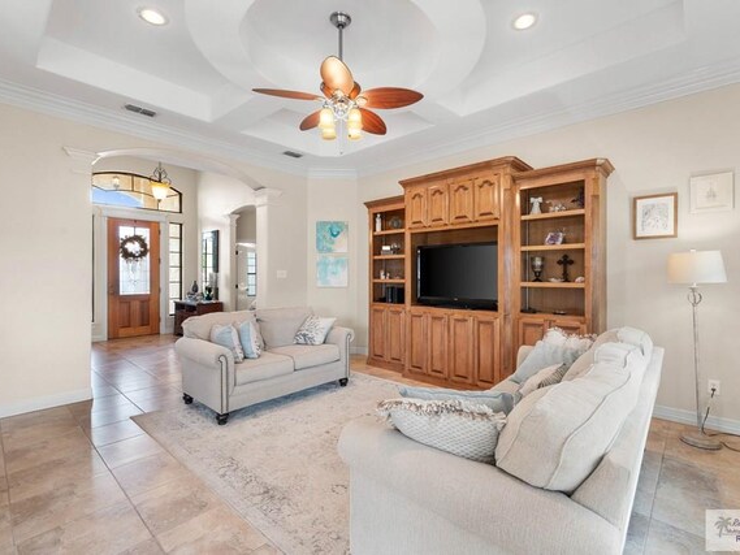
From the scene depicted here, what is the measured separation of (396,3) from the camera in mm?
2721

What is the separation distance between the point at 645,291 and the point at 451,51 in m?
2.72

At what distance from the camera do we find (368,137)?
16.6 feet

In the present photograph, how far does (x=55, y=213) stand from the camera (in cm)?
380

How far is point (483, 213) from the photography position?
3.89 metres

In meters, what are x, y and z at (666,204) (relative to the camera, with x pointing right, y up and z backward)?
(2.65, 0.65, -3.17)

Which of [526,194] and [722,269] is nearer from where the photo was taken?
[722,269]

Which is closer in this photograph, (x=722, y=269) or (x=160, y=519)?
(x=160, y=519)

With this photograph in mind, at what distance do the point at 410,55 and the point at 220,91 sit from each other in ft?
6.93

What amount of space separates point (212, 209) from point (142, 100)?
4606 millimetres

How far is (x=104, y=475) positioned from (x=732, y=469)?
13.6 feet

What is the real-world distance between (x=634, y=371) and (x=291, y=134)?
4.80 metres

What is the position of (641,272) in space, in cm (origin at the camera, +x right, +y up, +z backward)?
(253, 5, -331)

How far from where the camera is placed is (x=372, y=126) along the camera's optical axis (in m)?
3.22

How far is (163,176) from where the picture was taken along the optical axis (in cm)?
761

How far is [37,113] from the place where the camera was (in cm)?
370

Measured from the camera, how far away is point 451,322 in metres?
4.19

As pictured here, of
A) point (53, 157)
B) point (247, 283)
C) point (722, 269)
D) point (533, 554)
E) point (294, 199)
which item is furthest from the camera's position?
point (247, 283)

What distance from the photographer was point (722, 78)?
290cm

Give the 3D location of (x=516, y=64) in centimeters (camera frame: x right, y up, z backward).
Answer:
(141, 203, -346)

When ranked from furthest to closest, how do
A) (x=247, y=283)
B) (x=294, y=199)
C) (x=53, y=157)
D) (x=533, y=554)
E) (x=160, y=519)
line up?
(x=247, y=283) > (x=294, y=199) > (x=53, y=157) > (x=160, y=519) > (x=533, y=554)

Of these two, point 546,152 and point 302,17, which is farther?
point 546,152

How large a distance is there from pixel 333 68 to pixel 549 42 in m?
1.99
